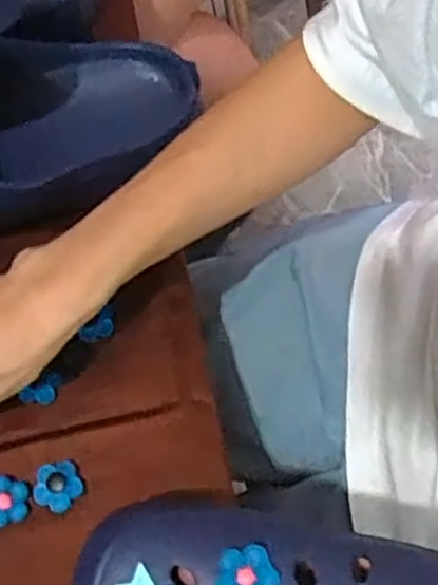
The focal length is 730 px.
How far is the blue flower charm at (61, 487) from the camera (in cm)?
37.7
